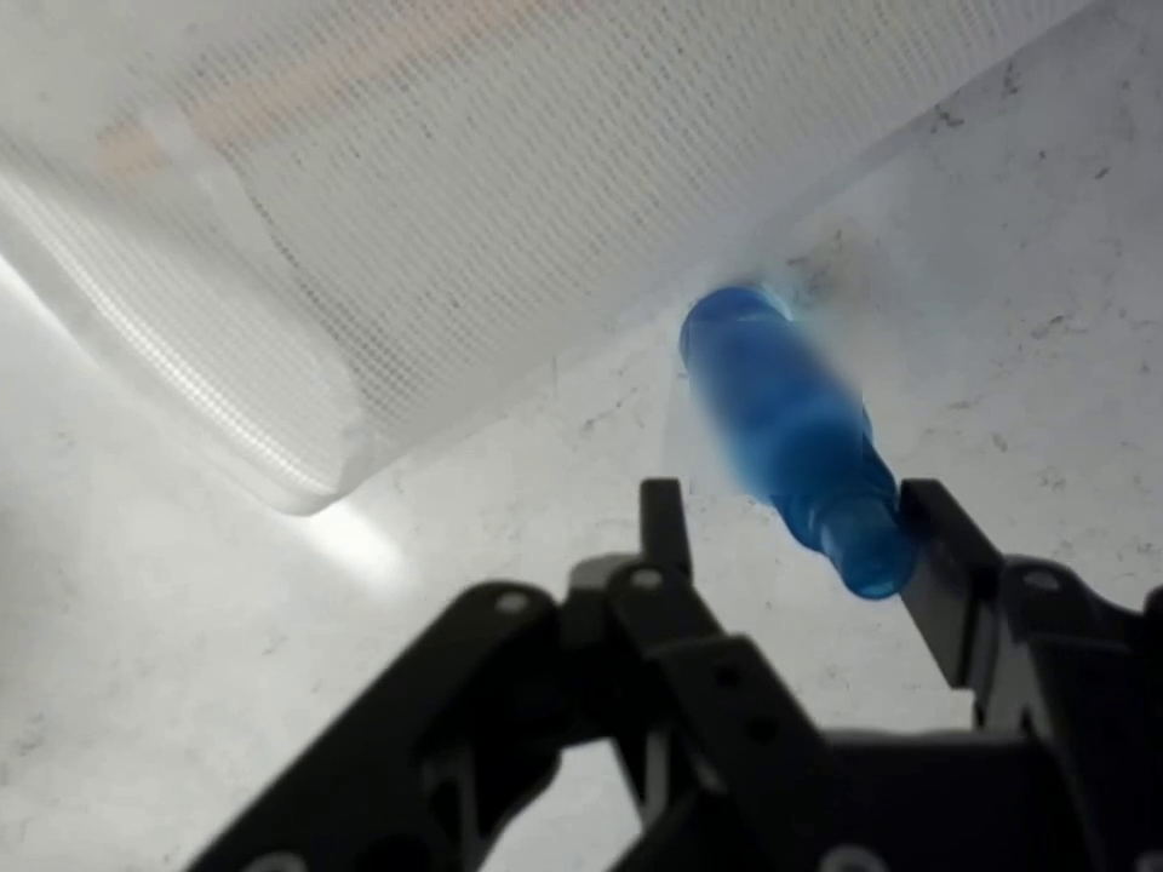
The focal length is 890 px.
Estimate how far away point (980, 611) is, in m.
0.132
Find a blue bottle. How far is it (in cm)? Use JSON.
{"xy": [784, 400], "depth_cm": 18.7}
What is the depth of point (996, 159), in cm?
25.1
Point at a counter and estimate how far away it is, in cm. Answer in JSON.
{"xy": [1117, 365], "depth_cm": 28.2}
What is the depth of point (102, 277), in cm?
23.8
